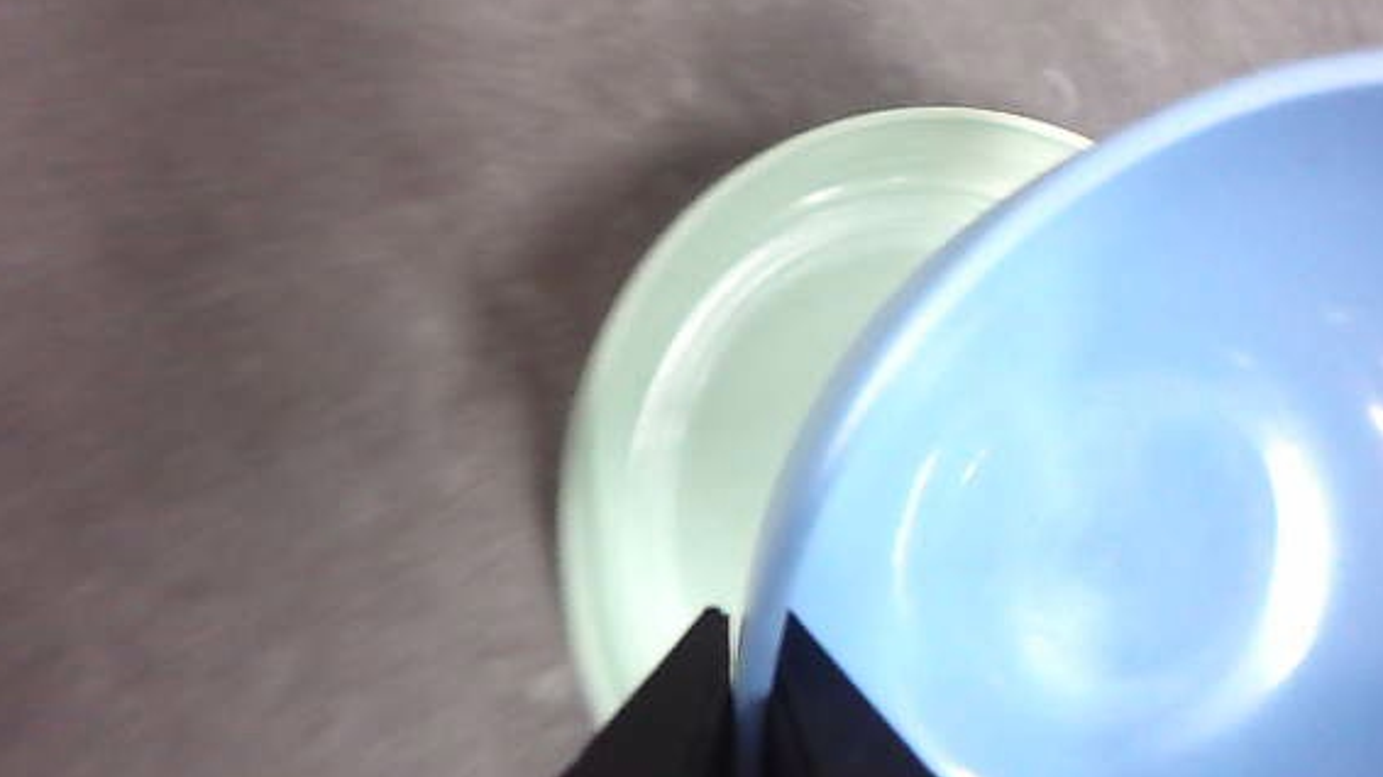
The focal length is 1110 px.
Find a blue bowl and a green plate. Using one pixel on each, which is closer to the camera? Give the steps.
Blue bowl: at (1139, 519), depth ≈ 16.0 cm
Green plate: at (726, 333), depth ≈ 27.1 cm
Comparison: 16.0 < 27.1
Closer: blue bowl
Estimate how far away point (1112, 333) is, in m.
0.147
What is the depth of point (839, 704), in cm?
9.8
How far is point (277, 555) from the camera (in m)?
0.239
